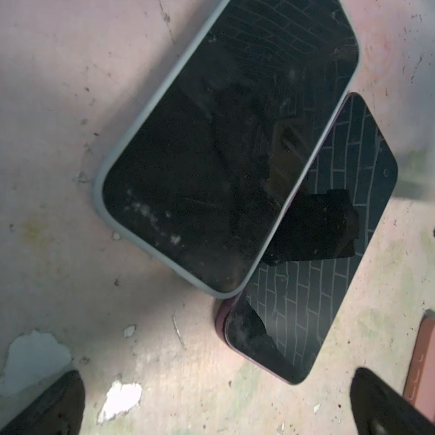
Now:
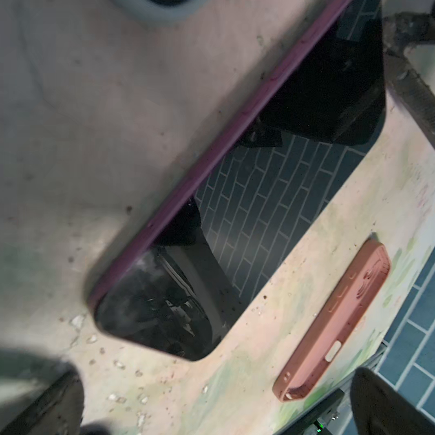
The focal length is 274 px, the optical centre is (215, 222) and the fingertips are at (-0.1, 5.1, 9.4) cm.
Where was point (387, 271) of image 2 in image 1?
out of view
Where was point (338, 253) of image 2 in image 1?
[397, 342]
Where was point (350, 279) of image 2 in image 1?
[419, 362]
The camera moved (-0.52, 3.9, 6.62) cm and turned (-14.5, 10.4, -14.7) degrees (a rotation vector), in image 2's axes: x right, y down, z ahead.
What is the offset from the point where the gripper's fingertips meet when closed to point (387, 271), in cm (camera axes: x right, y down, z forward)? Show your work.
Match in image 1: out of view, so can't triangulate
Estimated depth ≈ 26.8 cm
Right of the camera ≈ 16.9 cm
Down from the camera ≈ 4.5 cm
From the fingertips = (right, down, depth) − fingertips = (16.9, 4.5, 26.8) − (-0.1, 5.1, 9.4) = (17.0, -0.6, 17.4) cm
Between the fingers? no
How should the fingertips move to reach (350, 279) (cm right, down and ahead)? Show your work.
Match in image 1: (419, 362)
Lens distortion: small, but non-square pixels can throw off triangulation
Estimated depth ≈ 22.2 cm
Right of the camera ≈ 11.0 cm
Down from the camera ≈ 4.3 cm
From the fingertips = (right, down, depth) − fingertips = (11.0, 4.3, 22.2) − (-0.1, 5.1, 9.4) = (11.1, -0.8, 12.8) cm
Between the fingers? no
